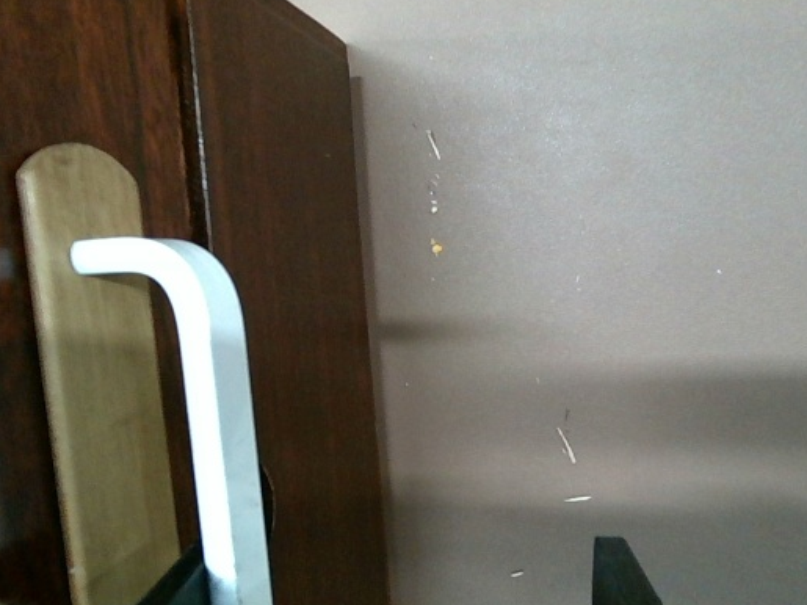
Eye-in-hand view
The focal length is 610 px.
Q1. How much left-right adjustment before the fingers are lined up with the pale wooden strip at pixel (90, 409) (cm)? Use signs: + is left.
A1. 7.0

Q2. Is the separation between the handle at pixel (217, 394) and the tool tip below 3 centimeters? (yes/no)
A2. No.

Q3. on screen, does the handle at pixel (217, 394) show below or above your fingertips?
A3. Above.

